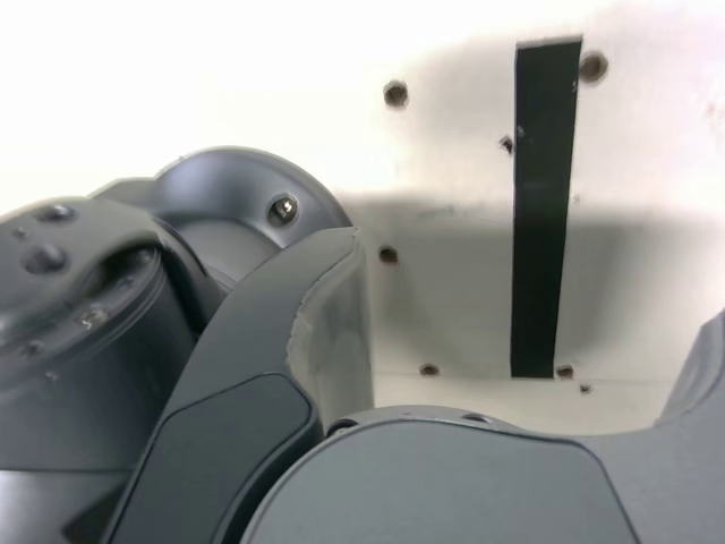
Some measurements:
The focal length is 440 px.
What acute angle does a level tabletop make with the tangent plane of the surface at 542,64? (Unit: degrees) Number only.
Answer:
0
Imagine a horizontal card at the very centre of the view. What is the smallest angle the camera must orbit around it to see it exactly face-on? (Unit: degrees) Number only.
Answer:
35
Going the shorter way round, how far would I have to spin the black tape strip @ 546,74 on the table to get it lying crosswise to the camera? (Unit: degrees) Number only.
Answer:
81
